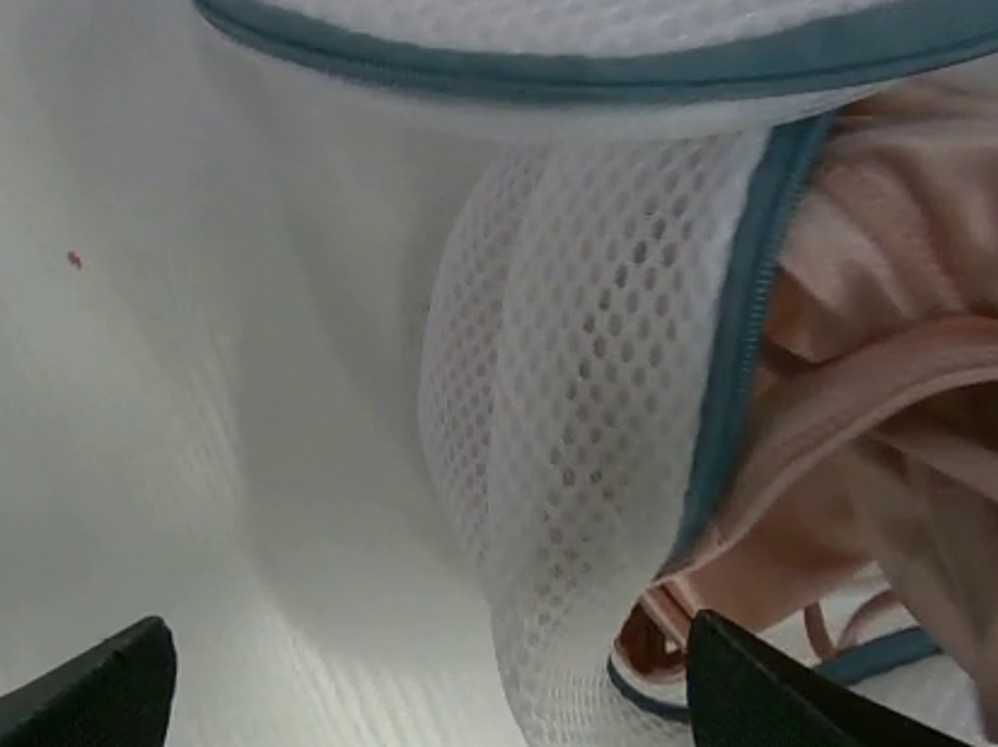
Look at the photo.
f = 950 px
**Question:** For alignment with the bag at (593, 378), would you move the gripper left or right?
A: left
B: right
**Answer:** B

**Question:** In the direction the gripper is pointing, how far off is the bag at (593, 378), in metres?
**Answer:** 0.022 m

